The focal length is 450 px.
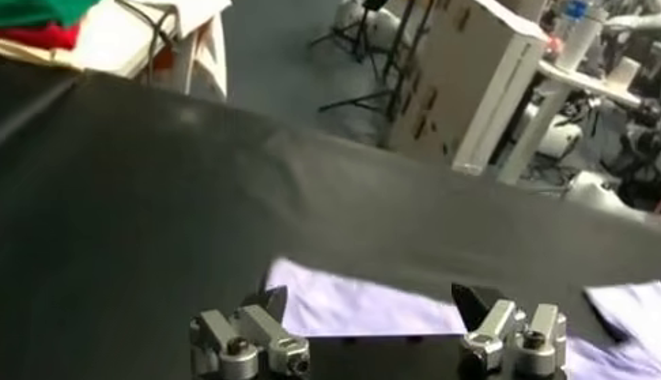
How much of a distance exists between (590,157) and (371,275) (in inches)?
132.06

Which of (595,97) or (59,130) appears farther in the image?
(595,97)

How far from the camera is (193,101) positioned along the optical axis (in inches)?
20.65

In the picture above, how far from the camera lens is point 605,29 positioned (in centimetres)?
242.6

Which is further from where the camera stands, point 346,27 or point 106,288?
point 346,27

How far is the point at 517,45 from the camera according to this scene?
1.169 meters

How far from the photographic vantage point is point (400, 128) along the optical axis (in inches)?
76.42

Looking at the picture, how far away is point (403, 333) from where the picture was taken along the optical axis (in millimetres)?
341

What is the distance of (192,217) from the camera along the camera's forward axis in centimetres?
38.0

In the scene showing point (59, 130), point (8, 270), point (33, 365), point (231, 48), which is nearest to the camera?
point (33, 365)

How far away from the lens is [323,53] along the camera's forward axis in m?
3.227

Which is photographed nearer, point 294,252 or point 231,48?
point 294,252

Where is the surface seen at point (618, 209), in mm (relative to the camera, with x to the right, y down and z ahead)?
(1317, 87, 1963)

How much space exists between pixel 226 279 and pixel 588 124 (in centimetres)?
401.8

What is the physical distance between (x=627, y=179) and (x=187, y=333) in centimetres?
240.3

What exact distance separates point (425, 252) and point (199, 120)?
0.281 meters

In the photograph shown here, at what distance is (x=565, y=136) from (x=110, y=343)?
302.9 cm

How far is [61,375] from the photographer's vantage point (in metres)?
0.252

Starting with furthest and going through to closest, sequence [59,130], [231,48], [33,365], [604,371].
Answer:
1. [231,48]
2. [59,130]
3. [604,371]
4. [33,365]

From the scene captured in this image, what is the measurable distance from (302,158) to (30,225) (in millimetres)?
257

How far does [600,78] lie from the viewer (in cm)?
137.7

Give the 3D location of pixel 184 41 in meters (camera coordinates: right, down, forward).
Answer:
(-0.330, -0.335, 1.024)

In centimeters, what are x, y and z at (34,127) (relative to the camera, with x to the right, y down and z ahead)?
(-26.5, -5.6, 41.2)
